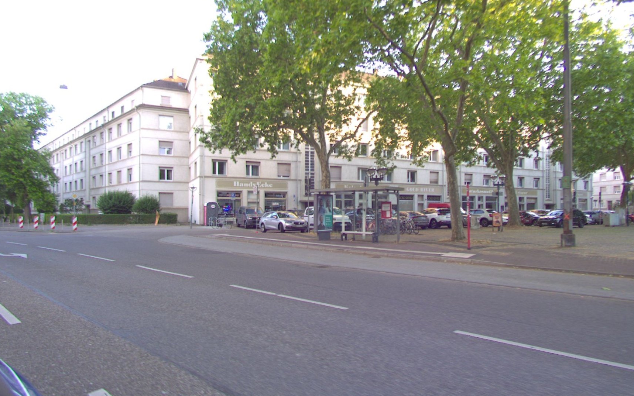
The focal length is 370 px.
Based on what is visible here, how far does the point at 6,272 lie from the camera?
9314 mm

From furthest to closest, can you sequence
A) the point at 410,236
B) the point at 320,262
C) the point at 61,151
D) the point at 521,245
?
the point at 61,151 → the point at 410,236 → the point at 521,245 → the point at 320,262

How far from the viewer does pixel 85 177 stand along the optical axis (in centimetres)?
5896

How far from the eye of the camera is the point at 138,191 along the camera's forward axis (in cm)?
4315

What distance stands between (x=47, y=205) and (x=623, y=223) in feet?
216

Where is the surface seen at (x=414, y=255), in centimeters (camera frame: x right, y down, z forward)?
(339, 197, 1288)

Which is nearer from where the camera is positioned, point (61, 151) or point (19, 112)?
point (19, 112)

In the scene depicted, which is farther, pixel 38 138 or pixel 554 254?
pixel 38 138

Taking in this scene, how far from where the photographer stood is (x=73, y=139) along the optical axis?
65.2 m

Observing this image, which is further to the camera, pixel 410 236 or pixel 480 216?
pixel 480 216

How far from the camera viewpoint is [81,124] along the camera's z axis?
60446 mm

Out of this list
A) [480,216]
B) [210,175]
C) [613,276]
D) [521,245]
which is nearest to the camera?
[613,276]

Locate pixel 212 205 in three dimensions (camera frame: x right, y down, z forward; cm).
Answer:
(-1022, 73, 3611)

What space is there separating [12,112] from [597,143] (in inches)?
2369

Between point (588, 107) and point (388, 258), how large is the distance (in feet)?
58.3

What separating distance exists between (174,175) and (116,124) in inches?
497

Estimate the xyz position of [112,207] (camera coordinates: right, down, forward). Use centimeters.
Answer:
(-2117, 98, 3798)

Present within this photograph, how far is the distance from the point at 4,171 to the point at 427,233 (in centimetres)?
5120

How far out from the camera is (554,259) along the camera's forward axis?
1127 centimetres

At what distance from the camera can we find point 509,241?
55.8ft

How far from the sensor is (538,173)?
60.0 m

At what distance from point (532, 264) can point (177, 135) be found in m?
42.0

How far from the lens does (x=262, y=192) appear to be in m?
39.6
